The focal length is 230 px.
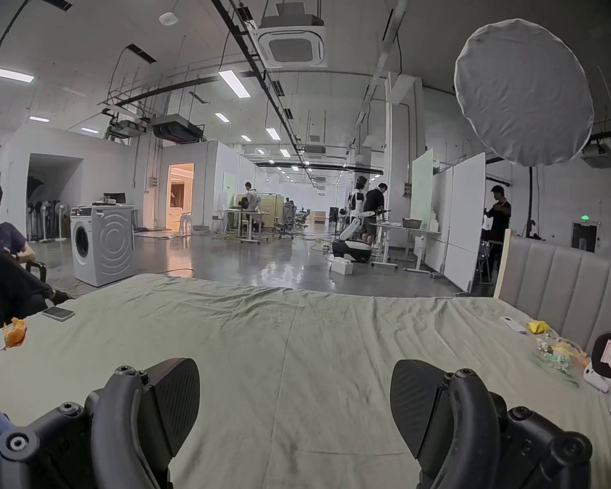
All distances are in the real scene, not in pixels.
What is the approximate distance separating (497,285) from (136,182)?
8402 millimetres

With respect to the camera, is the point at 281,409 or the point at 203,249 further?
the point at 203,249

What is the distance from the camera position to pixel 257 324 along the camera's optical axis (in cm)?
66.8

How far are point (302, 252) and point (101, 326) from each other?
14.055 feet

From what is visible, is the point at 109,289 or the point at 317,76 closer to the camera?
the point at 109,289

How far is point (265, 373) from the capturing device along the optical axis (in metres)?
0.449

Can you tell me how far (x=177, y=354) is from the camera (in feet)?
1.512

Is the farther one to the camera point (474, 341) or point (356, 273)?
point (356, 273)

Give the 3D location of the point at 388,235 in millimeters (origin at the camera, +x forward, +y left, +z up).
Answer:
(4384, -1645, 193)

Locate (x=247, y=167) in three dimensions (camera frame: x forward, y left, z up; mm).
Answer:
(7556, 1987, 2665)

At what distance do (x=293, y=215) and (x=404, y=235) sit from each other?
10.952ft

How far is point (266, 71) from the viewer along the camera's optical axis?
408.5 centimetres

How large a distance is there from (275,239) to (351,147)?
14.209ft

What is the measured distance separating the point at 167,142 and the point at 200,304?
8153mm

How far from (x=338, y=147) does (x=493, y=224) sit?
596.7 centimetres

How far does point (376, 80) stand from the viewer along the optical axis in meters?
4.554

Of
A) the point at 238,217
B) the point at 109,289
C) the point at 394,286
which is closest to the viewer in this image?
the point at 109,289

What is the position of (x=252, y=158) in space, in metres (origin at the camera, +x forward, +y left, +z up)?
(7.616, 1.842, 3.044)

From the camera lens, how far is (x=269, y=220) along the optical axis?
687.1 centimetres

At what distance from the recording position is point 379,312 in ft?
2.714

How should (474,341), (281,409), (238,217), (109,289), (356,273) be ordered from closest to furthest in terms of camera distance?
(281,409)
(474,341)
(109,289)
(356,273)
(238,217)

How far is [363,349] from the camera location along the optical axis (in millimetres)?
571

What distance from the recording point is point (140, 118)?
5.158m
